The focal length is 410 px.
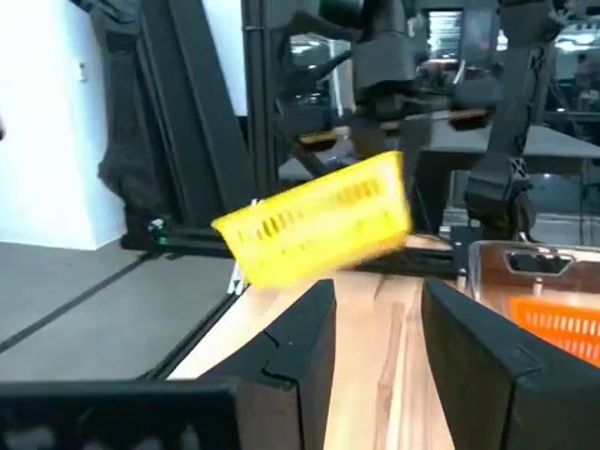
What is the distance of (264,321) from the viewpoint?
52.0 cm

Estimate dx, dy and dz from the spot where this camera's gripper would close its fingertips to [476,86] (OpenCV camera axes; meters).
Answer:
(0.132, -0.139, 0.230)

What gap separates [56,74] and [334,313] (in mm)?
3276

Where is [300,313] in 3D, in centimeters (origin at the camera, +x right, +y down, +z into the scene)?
(0.0, 1.8, 8.2)

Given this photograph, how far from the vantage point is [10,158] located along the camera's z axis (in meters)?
3.10

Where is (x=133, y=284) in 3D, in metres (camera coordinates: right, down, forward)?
(-1.062, 0.382, 2.704)

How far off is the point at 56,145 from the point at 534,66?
3188 millimetres

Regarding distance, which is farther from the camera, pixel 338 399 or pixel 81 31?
pixel 81 31

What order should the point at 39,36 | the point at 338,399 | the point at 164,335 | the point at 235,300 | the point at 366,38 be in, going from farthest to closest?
the point at 39,36 > the point at 164,335 > the point at 235,300 > the point at 338,399 > the point at 366,38

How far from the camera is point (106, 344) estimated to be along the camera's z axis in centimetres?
209.4

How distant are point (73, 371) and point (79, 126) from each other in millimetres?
1778

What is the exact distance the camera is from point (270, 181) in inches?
25.50

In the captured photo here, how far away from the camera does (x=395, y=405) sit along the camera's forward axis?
0.37 metres

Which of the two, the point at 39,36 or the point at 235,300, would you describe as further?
the point at 39,36

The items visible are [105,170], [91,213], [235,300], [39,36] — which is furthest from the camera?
[91,213]

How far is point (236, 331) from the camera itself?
501 millimetres

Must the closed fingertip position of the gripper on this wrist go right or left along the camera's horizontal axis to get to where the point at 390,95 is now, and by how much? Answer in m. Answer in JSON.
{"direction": "right", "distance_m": 0.053}

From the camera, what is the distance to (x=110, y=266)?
2978mm

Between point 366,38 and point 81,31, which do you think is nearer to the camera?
point 366,38

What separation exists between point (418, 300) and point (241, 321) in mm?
239

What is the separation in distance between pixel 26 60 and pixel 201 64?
109.3cm

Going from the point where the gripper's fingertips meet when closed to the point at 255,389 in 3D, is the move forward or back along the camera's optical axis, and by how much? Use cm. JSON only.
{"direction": "back", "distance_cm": 6.8}

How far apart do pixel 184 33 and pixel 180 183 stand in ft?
3.52

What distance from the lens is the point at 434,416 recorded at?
0.35 meters

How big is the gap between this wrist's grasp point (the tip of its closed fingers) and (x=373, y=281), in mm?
510

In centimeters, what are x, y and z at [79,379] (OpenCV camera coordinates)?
(-95.8, 67.5, 185.3)

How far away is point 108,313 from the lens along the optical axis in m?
2.38
